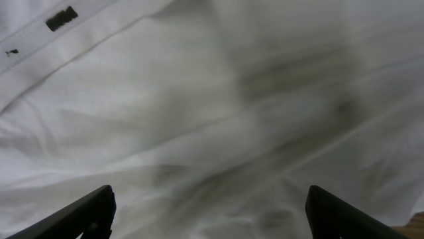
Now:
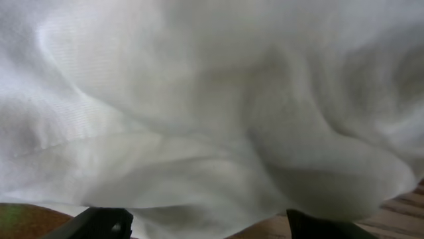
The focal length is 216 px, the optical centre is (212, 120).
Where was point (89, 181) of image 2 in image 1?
out of view
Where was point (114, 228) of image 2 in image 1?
on the gripper
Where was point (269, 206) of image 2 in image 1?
out of view
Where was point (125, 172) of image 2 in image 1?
out of view
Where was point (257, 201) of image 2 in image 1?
out of view
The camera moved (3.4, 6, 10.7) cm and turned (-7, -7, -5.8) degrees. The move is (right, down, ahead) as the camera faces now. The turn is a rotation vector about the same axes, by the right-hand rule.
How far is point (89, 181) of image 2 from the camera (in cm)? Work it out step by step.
Match in image 1: out of view, so can't triangulate
Estimated depth ~ 9.2 cm
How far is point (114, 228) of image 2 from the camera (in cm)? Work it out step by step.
Match in image 1: it moves with the camera, so can't triangulate
Estimated depth ~ 8.2 cm
